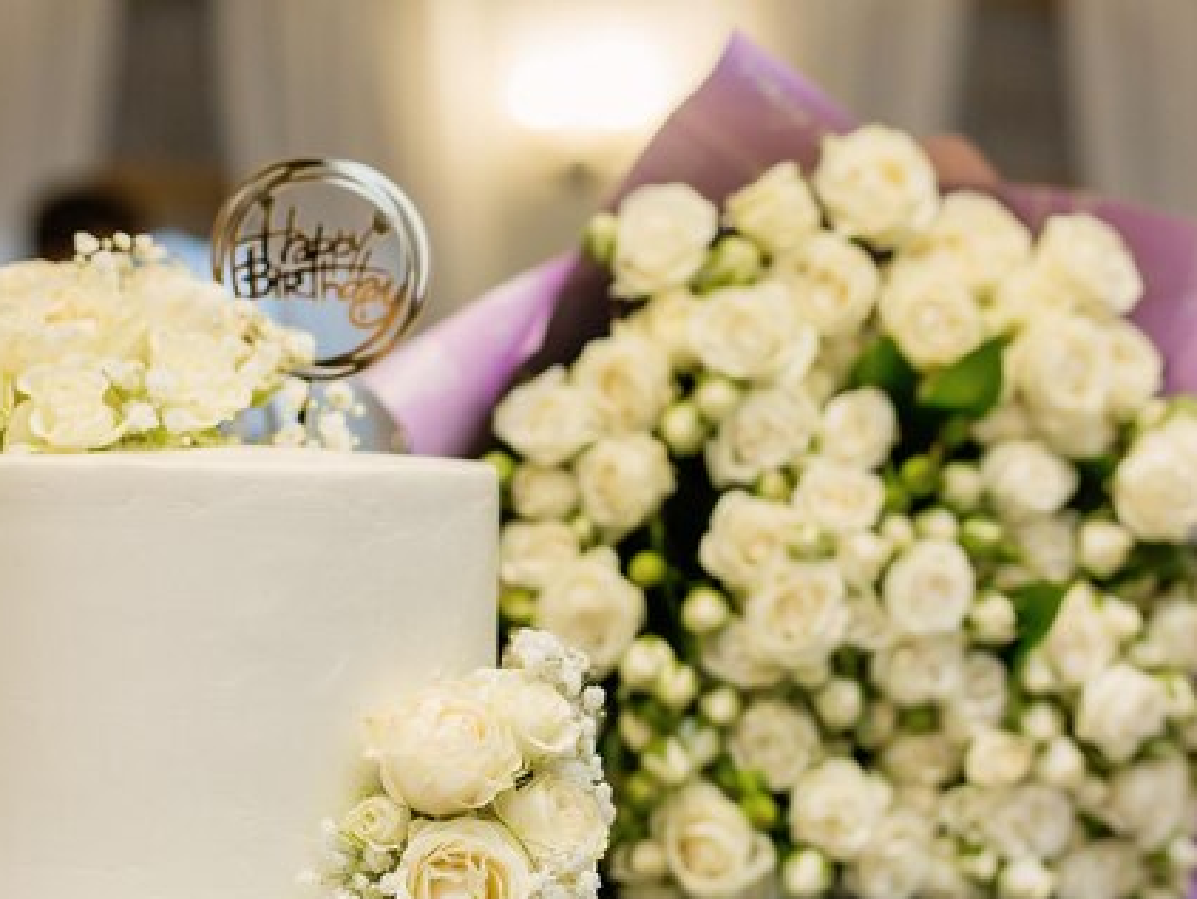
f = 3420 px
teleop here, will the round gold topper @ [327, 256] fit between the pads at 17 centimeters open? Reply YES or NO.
YES.
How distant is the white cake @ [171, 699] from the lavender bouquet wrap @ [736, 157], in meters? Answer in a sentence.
A straight line from the lavender bouquet wrap @ [736, 157] to the white cake @ [171, 699] would be 0.428 meters long.
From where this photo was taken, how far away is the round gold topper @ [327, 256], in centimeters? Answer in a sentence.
The round gold topper @ [327, 256] sits 116.5 centimeters from the camera.
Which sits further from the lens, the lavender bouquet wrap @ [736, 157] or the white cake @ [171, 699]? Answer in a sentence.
Seen from the camera, of the white cake @ [171, 699] and the lavender bouquet wrap @ [736, 157] the further one is the lavender bouquet wrap.
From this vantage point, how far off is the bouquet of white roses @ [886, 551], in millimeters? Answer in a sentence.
The bouquet of white roses @ [886, 551] sits 1284 millimeters from the camera.
